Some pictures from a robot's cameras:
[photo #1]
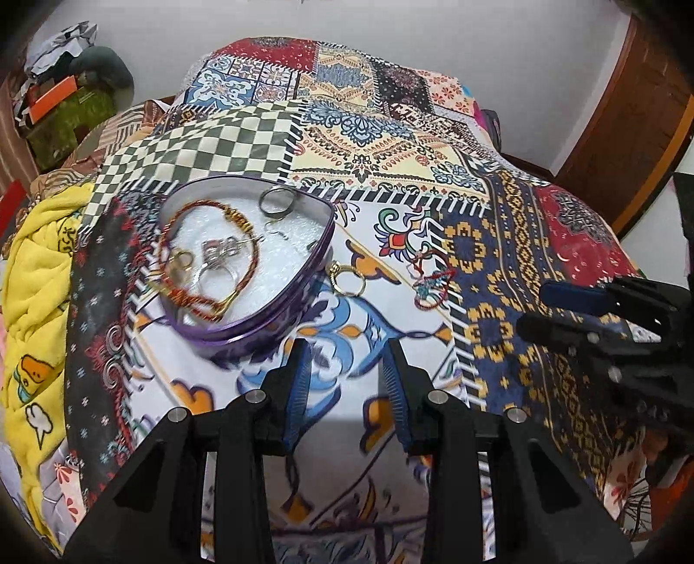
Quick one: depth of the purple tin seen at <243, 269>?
Approx. 122 millimeters.
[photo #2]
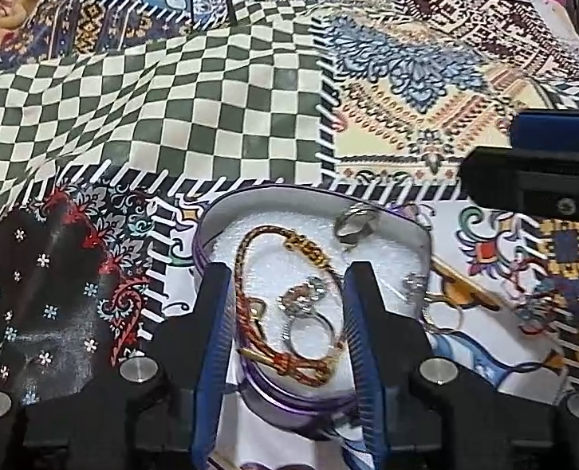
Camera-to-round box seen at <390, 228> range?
Approx. 216 millimeters.
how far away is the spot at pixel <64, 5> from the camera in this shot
Approx. 396 millimeters.
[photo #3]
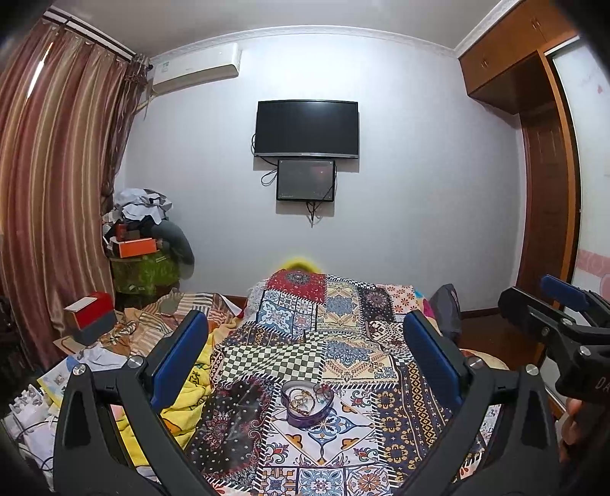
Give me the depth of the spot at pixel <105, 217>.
Approx. 1408 millimeters.
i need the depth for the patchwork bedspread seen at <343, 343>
Approx. 606 millimeters.
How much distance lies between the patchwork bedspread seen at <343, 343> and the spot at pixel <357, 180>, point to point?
Approx. 1268 millimeters.
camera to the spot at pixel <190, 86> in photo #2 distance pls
Approx. 257 millimeters.
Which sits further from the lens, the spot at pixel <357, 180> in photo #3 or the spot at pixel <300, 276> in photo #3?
The spot at pixel <357, 180> in photo #3.
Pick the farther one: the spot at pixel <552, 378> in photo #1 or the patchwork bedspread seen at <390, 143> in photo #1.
The patchwork bedspread seen at <390, 143> in photo #1.
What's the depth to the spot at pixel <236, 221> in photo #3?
Approx. 1703 millimeters.
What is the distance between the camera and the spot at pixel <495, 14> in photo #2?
Approx. 567 millimeters.
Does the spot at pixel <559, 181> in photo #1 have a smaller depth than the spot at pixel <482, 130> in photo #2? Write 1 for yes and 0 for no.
0
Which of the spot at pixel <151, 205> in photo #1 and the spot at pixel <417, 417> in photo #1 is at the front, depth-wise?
The spot at pixel <417, 417> in photo #1.
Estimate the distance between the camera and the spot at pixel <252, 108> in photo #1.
Approx. 216 millimeters.
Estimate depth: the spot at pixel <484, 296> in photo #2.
Approx. 230 millimeters.
